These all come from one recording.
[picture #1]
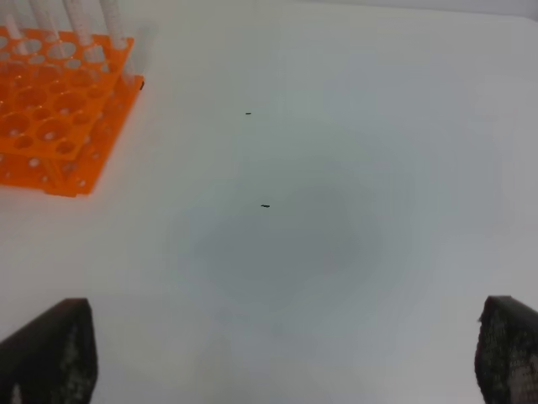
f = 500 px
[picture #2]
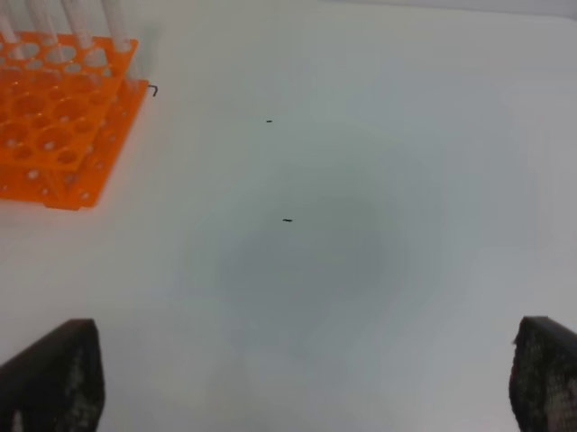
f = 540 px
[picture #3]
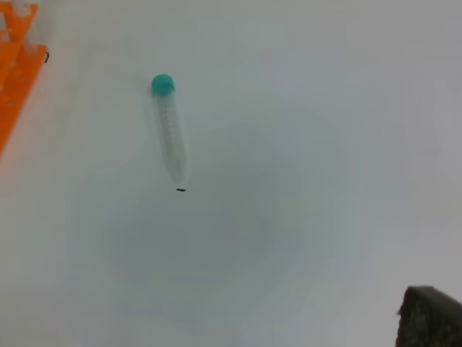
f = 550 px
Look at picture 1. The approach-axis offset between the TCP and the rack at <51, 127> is thirty-five centimetres.
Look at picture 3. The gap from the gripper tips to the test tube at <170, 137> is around forty centimetres.
